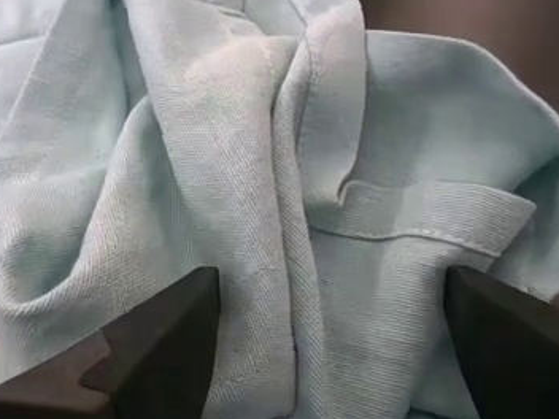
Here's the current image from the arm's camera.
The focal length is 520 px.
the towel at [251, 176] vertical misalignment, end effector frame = up by 2.1 centimeters
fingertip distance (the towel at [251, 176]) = 3.0 centimeters
